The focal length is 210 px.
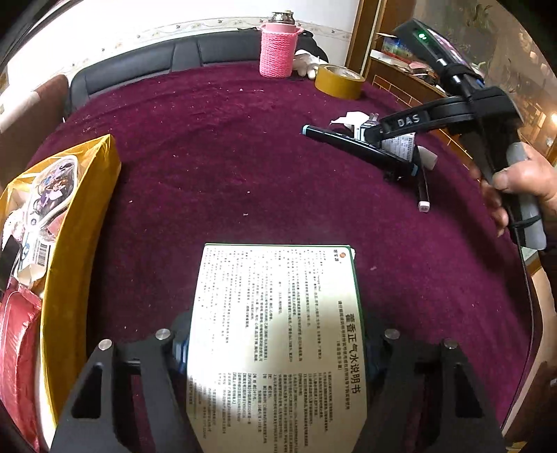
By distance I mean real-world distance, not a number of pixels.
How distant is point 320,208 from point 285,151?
3.28 inches

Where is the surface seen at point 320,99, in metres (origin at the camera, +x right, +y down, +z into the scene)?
(0.081, -0.256, 0.341)

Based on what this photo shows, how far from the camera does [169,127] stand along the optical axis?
0.235m

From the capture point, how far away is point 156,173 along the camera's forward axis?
18.0 centimetres

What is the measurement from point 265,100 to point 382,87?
3.691 ft

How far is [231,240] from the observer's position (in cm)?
14.8

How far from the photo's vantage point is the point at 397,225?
0.573 ft

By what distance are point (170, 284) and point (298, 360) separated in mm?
95

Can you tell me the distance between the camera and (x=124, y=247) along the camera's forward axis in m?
0.132

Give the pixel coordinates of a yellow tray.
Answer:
(80, 223)

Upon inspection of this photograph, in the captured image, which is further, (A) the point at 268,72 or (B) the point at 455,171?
(A) the point at 268,72

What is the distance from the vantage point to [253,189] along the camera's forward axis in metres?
0.179

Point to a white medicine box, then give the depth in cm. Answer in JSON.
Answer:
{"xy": [279, 314], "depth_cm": 8.0}

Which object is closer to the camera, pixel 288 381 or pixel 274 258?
pixel 288 381

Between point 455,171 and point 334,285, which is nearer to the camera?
point 334,285

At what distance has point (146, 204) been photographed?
158mm

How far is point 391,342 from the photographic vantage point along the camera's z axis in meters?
0.068

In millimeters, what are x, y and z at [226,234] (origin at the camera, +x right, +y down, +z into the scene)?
(-36, 0, 150)

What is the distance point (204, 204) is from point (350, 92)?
1.298 ft
